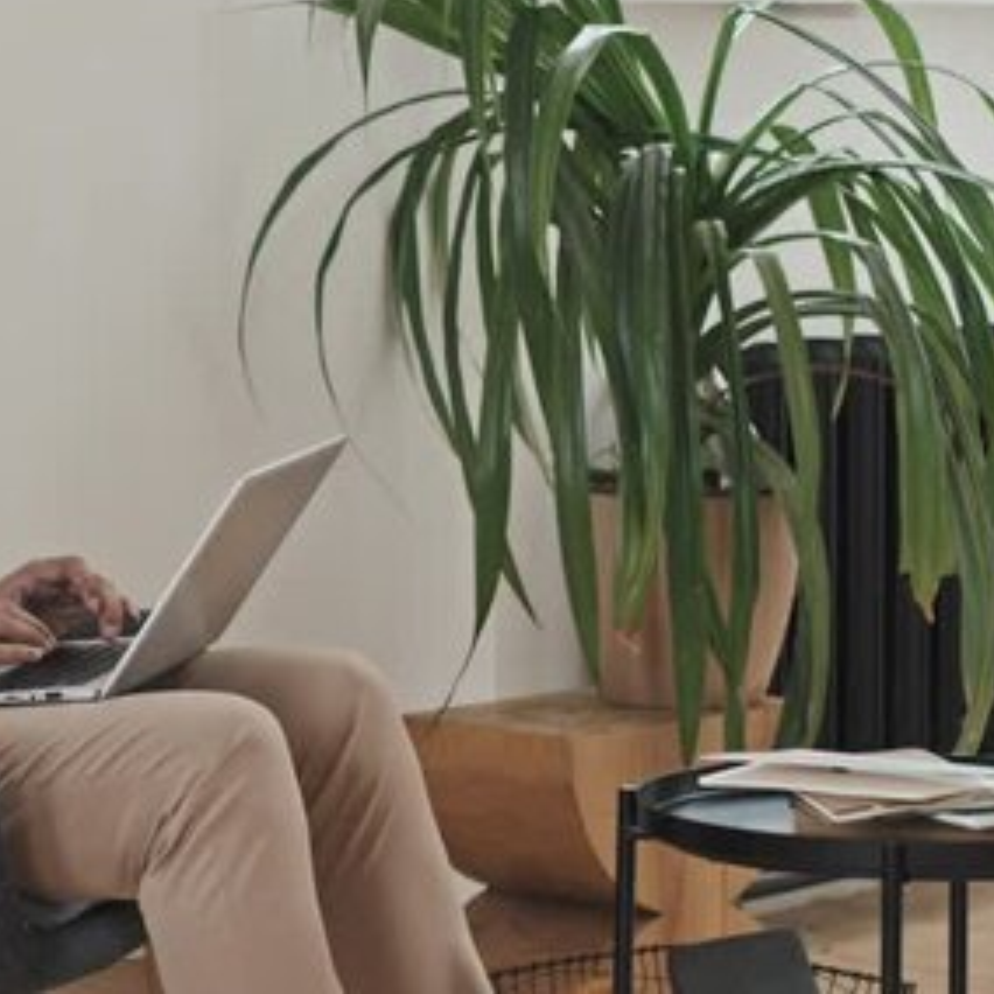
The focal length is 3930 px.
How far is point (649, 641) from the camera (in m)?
4.551
